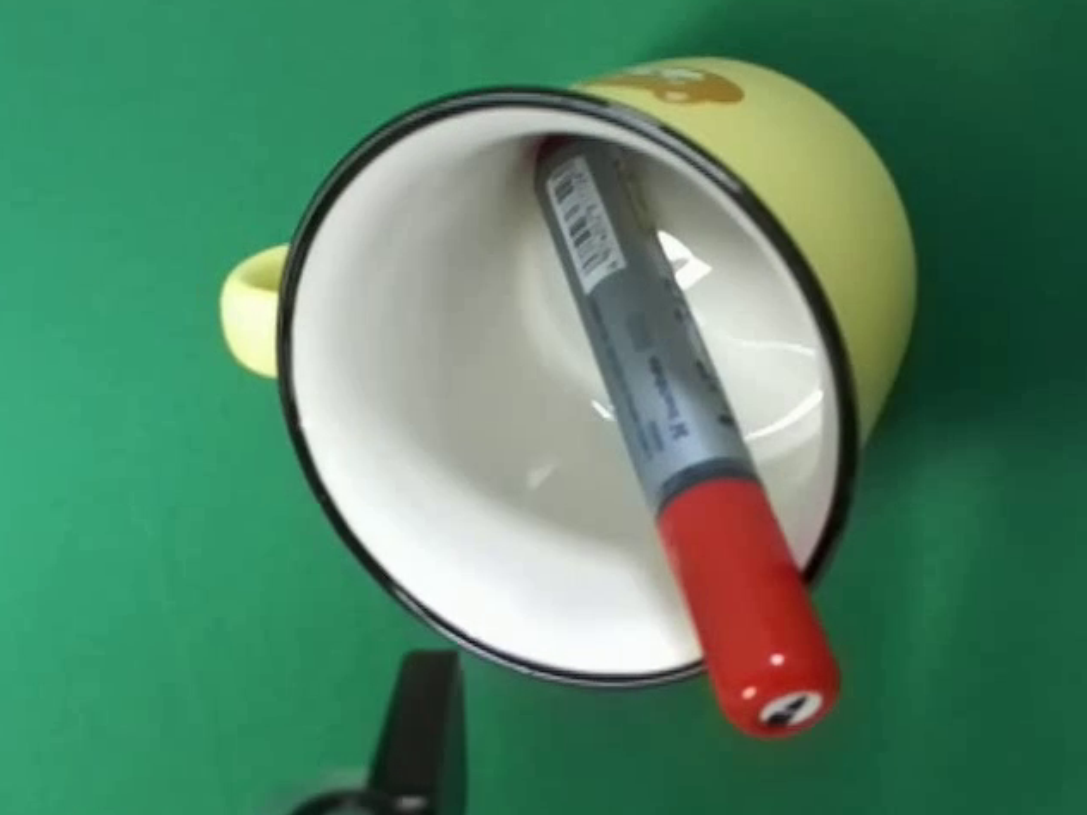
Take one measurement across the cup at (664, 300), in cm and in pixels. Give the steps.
True span ≈ 11.5 cm
Endpoints: (347, 547), (868, 143)
Apparent span = sqrt((868 - 347)^2 + (547 - 143)^2) = 659 px
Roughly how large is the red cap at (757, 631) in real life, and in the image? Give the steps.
True span ≈ 3.9 cm
Endpoints: (699, 483), (797, 731)
Apparent span = sqrt((797 - 699)^2 + (731 - 483)^2) = 267 px
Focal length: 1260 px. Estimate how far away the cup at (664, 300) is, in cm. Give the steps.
Depth = focal length * true span / apparent span = 1260 * 11.5 / 659 = 22.0 cm
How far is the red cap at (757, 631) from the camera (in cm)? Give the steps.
Depth = focal length * true span / apparent span = 1260 * 3.9 / 267 = 18.4 cm
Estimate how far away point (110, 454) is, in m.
0.36
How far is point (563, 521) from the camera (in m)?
0.23
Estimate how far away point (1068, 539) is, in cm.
26.1
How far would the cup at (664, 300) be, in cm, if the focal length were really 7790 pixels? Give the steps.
Depth = focal length * true span / apparent span = 7790 * 11.5 / 659 = 135.9 cm
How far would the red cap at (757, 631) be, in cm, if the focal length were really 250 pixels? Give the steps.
Depth = focal length * true span / apparent span = 250 * 3.9 / 267 = 3.7 cm
